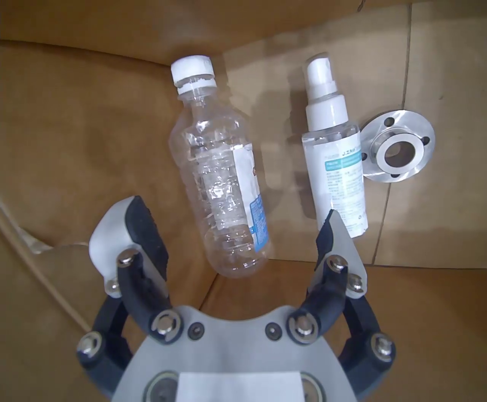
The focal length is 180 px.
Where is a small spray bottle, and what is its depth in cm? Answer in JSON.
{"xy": [332, 141], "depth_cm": 13.7}
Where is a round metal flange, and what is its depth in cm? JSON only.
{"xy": [398, 141], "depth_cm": 14.9}
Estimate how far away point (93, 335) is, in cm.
6.4
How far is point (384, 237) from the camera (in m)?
0.203
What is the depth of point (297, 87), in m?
0.160
